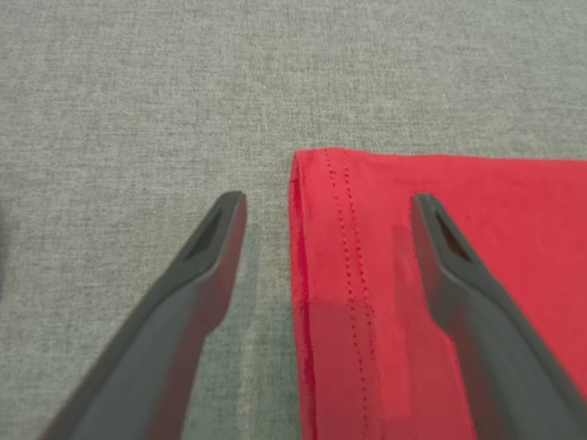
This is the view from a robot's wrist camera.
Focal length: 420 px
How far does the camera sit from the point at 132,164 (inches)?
5.3 in
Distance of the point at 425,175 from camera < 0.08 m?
no
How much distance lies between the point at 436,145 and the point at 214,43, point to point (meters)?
0.088 m
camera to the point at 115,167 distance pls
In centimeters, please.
13.3 cm
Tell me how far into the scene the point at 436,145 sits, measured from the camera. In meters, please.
0.139 m
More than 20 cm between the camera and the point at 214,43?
no
